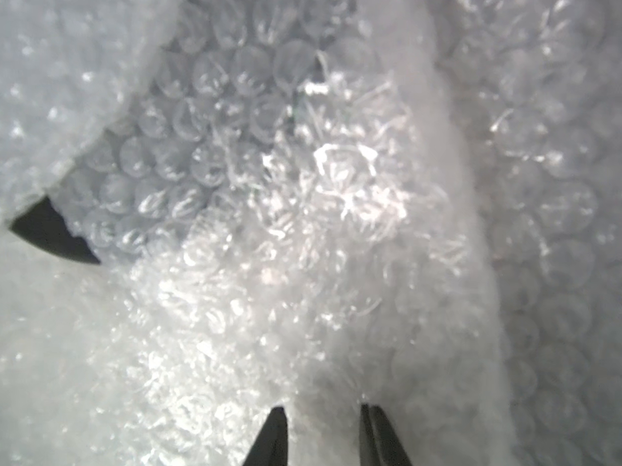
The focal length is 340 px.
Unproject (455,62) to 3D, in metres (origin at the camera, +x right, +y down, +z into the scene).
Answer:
(0.031, -0.035, 0.070)

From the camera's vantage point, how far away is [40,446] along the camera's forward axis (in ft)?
0.451

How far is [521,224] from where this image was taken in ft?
0.237

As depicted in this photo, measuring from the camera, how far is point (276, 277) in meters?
0.093

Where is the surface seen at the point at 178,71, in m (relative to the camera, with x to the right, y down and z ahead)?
(-0.032, -0.037, 0.084)

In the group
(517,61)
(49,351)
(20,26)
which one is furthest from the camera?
(49,351)

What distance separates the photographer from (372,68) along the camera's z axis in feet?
0.239

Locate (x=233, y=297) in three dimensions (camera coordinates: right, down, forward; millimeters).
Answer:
(-21, 17, 98)

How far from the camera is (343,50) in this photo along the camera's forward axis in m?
0.073

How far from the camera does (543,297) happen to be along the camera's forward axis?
7.4 cm

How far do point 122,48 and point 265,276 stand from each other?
0.063 meters

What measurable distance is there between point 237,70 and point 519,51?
62mm

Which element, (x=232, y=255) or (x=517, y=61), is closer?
(x=517, y=61)

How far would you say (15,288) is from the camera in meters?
0.122

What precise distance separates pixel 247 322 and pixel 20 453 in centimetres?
11.7

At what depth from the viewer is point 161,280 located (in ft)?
0.337

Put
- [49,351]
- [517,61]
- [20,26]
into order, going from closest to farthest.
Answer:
[517,61] → [20,26] → [49,351]

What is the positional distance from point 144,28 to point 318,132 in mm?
47

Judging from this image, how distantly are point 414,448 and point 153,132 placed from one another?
100 mm

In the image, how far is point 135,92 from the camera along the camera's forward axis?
8.8 centimetres

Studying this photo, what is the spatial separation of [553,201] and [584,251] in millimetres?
12

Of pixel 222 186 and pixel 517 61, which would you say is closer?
pixel 517 61

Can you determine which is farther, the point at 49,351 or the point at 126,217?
the point at 49,351
